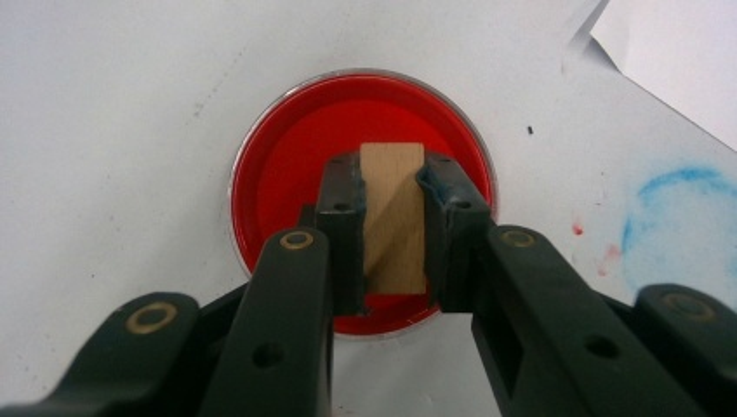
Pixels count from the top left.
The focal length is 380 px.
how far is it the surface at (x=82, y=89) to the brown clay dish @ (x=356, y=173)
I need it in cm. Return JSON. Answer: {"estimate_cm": null}
Give a pixel on a small wooden block, and its distance along the optical axis in cm. Return JSON. Answer: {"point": [393, 216], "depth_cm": 9.8}
